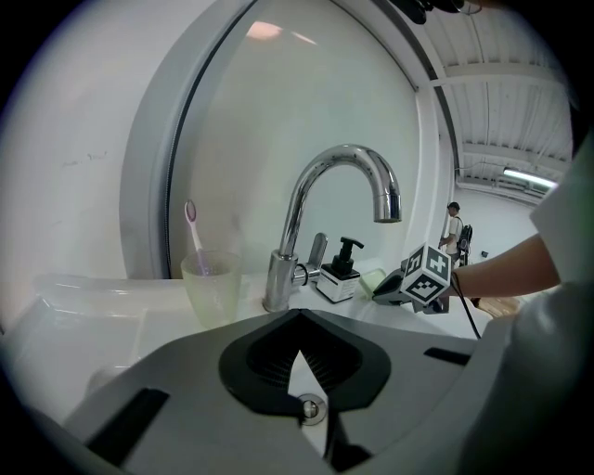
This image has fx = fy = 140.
For my depth test, please say which of the chrome faucet at pixel (295, 212) and the cup at pixel (211, 286) is the farther object.
Answer:
chrome faucet
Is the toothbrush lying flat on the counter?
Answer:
No, it's standing in a cup.
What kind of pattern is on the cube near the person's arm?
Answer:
It has blocky black-and-white square marker patterns on its faces.
Which sits further from the lens, point (340, 304) or point (268, 173)?
Answer:
point (268, 173)
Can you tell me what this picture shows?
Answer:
A wide-angle view over a gripper shows a white sink area with a curved metal faucet, a toothbrush in a cup and a pump bottle, while someone's arm reaches in from the right near a cube with black-and-white markers.
